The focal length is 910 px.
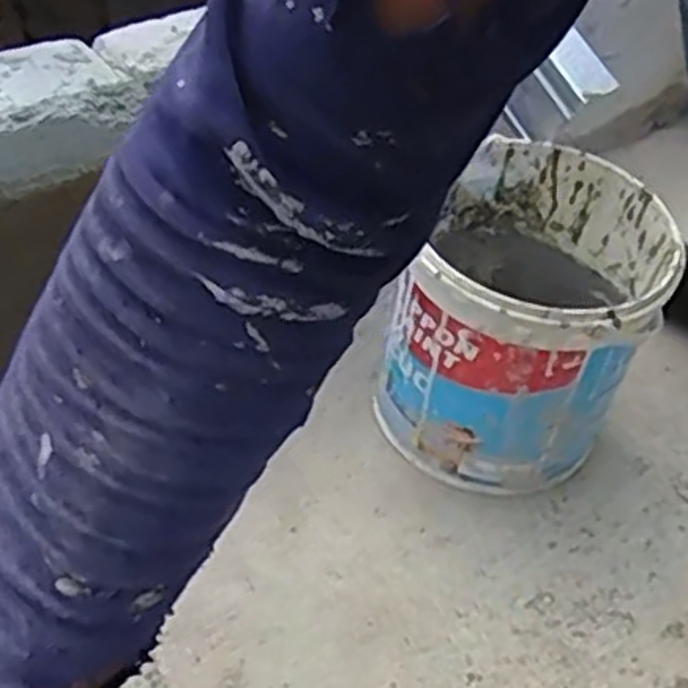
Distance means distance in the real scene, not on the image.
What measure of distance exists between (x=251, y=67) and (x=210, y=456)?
118 mm

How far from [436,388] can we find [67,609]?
382 mm

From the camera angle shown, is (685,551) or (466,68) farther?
(685,551)

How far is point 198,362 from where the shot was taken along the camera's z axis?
10.46 inches

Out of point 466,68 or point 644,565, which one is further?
point 644,565

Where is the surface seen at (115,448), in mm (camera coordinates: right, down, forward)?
(-68, 31, 268)

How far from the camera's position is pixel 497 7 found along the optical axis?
22.0 centimetres

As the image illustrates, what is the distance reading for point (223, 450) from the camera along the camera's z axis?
0.929ft

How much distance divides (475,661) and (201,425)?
0.379m

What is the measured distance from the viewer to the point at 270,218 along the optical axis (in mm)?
256

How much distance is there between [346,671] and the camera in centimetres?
57.1

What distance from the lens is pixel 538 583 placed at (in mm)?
629

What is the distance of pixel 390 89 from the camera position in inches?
8.96

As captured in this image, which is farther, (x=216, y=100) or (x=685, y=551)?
(x=685, y=551)

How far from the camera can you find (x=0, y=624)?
0.907 feet

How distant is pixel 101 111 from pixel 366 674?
15.54 inches

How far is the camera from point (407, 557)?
2.082ft

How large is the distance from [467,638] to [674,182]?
0.560 m

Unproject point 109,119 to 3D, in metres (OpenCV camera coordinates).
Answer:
(-0.154, -0.148, 0.586)

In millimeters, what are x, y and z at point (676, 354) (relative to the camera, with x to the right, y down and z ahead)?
(284, 8, 792)

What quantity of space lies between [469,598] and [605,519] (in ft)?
0.411
